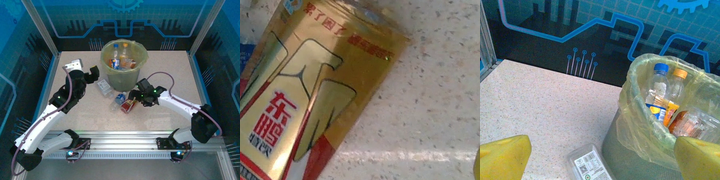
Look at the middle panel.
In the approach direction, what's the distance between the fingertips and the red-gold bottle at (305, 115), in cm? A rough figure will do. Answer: About 3 cm
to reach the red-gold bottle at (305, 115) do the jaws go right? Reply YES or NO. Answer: NO
